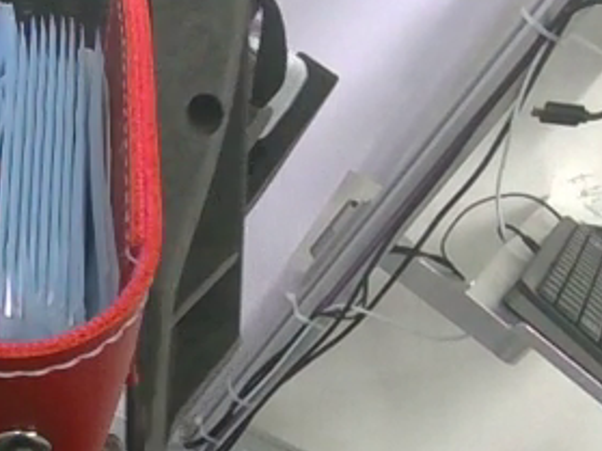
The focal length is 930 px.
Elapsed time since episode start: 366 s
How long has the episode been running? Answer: 366 s
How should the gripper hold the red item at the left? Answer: Gently by its outer sides, without squashing it.
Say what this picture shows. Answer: A wrist-camera view of an open red case with pale blue sleeves inside, next to a dark gripper part, with a white desk, cables and a keyboard behind.
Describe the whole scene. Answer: An open red holder with a zipper edge and translucent bluish sleeves fills the left side, beside dark gripper hardware. Behind it is a pale work surface with a metal rail and black and white cables tied along it. Part of a dark keyboard and a loose cable connector are at the right.
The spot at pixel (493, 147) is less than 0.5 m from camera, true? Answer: No
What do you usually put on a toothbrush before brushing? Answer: Toothpaste
